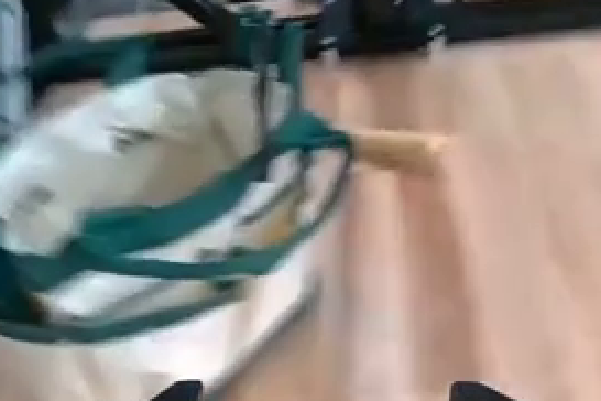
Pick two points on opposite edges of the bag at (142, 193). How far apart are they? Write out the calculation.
Physical size ~ 18.0 cm
Endpoints: (94, 95), (230, 373)
Apparent size = sqrt((230 - 94)**2 + (373 - 95)**2) = 309 px
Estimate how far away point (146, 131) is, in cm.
43.3
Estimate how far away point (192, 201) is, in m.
0.32
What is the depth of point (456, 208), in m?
0.52
